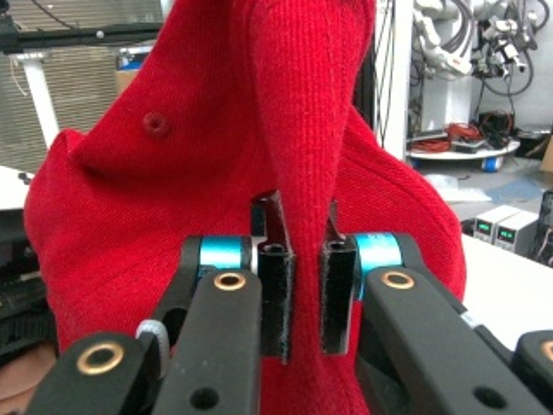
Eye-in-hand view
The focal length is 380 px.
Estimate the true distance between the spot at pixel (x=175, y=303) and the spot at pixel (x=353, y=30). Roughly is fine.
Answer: About 3 in
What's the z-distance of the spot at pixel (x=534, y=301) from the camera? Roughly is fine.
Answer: About 17 in
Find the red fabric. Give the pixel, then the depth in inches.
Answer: (x=230, y=156), 5 in
